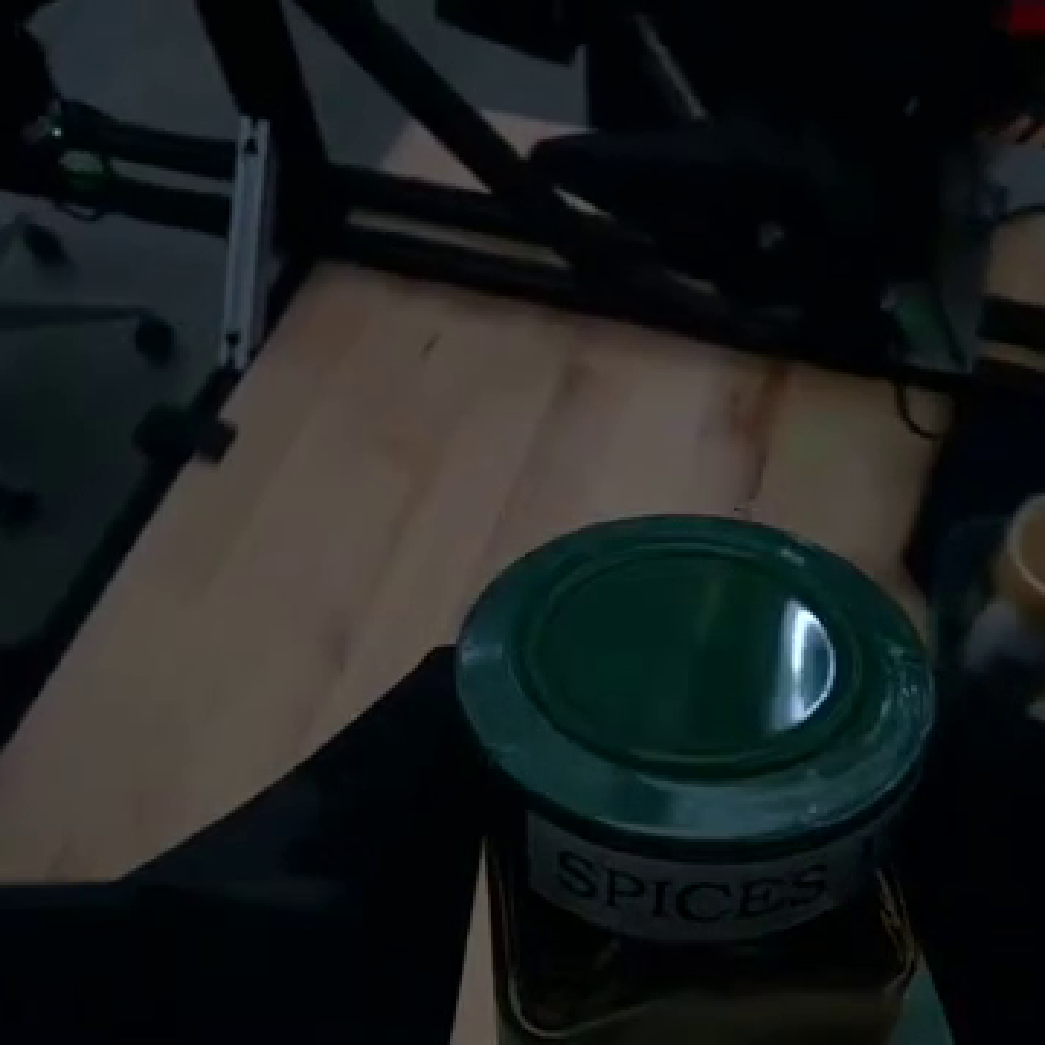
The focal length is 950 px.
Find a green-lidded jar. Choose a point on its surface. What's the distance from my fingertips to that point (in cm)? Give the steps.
Where the fingertips would meet: at (696, 688), depth ≈ 10.9 cm
Green-lidded jar: at (695, 671), depth ≈ 8.6 cm
Ahead = object depth - fingertip depth = 8.6 - 10.9 = -2.3 cm
Right of the fingertips ≈ -0.2 cm
Down from the fingertips ≈ -0.5 cm
Total distance = √(ahead² + right² + down²) = √((-2.3)² + (-0.2)² + (-0.5)²) = 2.4 cm
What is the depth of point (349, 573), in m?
0.538
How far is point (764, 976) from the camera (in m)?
0.084
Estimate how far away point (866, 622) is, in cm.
9.0
